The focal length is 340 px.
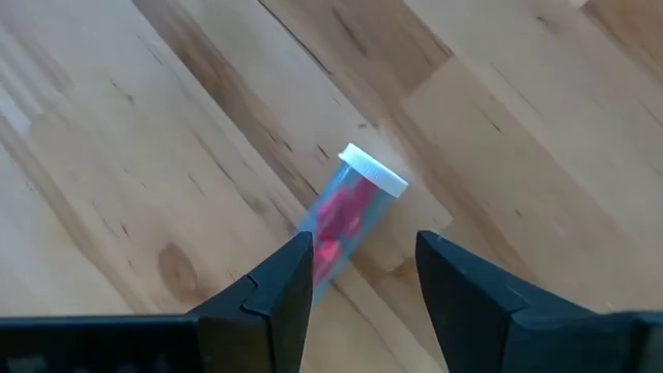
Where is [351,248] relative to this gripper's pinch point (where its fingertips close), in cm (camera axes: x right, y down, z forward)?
(-0.5, 0.7, 3.0)

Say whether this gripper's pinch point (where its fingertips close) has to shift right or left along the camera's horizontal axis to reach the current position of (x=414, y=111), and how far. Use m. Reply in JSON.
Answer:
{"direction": "right", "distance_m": 0.021}

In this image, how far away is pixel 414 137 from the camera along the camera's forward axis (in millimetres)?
138

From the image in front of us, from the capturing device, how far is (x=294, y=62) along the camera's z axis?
14.5 cm

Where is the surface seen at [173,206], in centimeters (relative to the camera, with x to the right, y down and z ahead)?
(-7.6, 0.9, 15.4)

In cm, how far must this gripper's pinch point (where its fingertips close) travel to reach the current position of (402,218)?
3.4

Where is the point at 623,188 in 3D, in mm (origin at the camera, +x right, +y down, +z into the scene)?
(108, 1, 126)

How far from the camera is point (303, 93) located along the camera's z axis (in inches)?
5.69

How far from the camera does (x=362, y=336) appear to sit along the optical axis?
14.2cm

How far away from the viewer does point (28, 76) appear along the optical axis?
0.166 meters

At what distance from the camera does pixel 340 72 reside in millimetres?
142

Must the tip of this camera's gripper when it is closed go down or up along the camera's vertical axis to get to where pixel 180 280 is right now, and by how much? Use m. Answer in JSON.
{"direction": "down", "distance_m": 0.025}

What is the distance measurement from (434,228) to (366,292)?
39mm

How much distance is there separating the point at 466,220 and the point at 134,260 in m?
0.151

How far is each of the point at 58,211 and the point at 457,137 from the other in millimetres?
191

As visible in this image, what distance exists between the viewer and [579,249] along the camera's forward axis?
0.422 ft

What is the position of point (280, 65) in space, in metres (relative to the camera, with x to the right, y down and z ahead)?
(-0.025, -0.053, 0.146)

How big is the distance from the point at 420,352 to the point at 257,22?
6.21 inches

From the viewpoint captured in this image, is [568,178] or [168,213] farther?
[168,213]

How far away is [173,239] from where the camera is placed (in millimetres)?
154

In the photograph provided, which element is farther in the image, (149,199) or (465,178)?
(149,199)

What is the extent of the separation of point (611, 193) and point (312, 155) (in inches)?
4.63

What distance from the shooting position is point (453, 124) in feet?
0.444

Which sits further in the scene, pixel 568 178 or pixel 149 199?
pixel 149 199

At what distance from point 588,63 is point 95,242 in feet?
0.749
